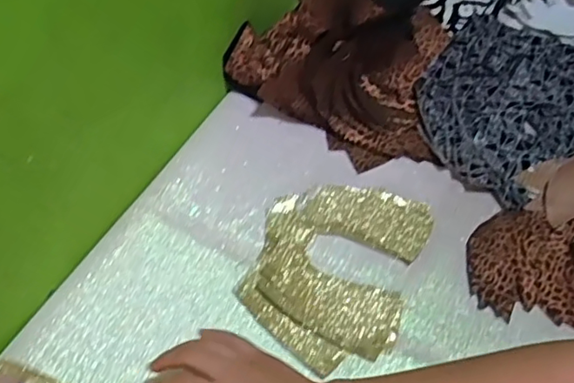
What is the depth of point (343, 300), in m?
0.57
